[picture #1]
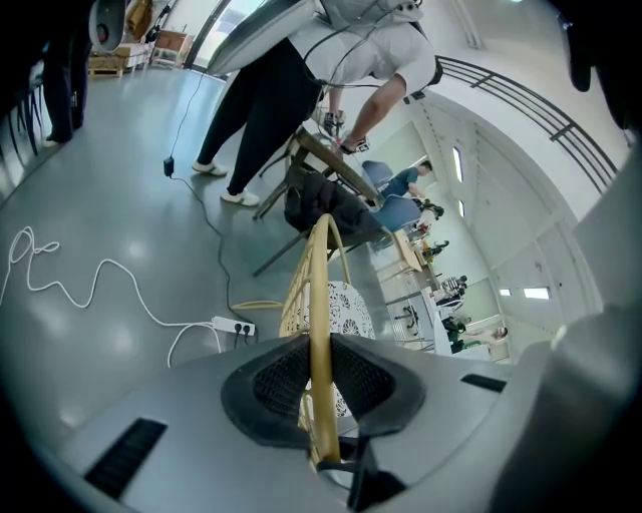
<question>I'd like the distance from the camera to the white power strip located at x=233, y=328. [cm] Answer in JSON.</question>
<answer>{"answer_cm": 62.1}</answer>
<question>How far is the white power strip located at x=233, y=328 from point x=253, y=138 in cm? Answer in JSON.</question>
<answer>{"answer_cm": 87.9}</answer>
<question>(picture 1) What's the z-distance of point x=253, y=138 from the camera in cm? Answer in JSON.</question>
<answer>{"answer_cm": 54.3}</answer>
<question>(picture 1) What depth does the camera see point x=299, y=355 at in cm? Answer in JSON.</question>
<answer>{"answer_cm": 8.6}</answer>
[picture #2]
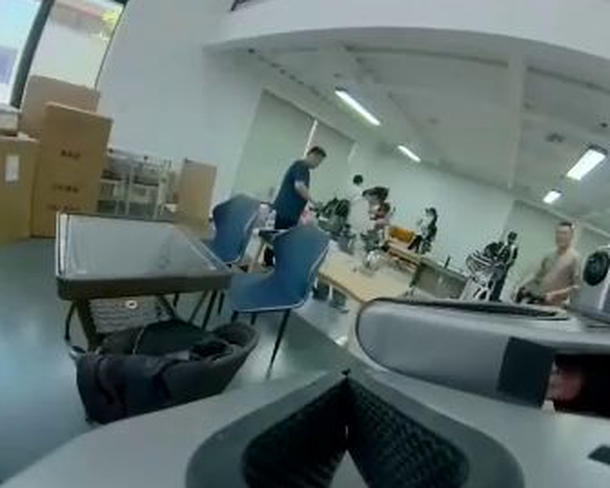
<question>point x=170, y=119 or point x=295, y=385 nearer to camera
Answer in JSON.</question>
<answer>{"answer": "point x=295, y=385"}</answer>
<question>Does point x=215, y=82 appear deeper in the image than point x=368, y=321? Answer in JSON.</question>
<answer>{"answer": true}</answer>
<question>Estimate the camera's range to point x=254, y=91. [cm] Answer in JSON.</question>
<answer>{"answer_cm": 421.3}</answer>
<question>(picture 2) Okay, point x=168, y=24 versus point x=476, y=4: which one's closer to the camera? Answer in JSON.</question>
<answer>{"answer": "point x=476, y=4"}</answer>
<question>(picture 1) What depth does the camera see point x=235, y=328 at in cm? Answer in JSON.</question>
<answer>{"answer_cm": 62.6}</answer>
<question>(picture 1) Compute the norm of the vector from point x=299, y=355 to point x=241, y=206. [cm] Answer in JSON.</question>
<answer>{"answer_cm": 111.0}</answer>
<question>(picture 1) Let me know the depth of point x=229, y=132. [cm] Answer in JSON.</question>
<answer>{"answer_cm": 63.1}</answer>
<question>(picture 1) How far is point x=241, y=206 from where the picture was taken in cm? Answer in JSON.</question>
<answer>{"answer_cm": 96.0}</answer>
